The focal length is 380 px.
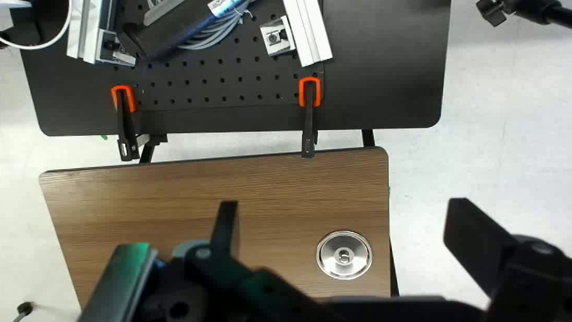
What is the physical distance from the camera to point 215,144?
1270 mm

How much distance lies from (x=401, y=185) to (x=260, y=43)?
0.95 metres

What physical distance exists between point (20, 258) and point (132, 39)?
1.59 metres

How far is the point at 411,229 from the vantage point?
1.37 metres

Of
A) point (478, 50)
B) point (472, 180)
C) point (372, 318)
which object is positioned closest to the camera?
point (372, 318)

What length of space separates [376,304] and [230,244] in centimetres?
5.1

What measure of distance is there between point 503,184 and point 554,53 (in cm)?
42.4

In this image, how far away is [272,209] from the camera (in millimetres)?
656

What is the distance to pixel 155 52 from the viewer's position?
0.51m

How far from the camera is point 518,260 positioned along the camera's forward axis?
0.11 m

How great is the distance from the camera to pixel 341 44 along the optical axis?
52.6 cm

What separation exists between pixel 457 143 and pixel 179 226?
964mm

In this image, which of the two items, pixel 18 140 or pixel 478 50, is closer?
pixel 478 50

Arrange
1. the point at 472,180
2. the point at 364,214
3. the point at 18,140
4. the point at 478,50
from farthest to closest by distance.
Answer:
the point at 18,140, the point at 472,180, the point at 478,50, the point at 364,214

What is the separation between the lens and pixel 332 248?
26.03 inches

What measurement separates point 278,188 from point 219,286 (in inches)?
21.60

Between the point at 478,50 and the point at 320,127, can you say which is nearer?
the point at 320,127

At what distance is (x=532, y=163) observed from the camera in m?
1.25

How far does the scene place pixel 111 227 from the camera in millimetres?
714

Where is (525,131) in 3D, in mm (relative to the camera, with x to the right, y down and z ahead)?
(763, -94, 1227)

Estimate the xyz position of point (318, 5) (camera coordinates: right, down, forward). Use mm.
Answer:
(41, -196, 491)

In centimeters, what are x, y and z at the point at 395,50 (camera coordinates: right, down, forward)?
(14.8, -14.9, 52.2)
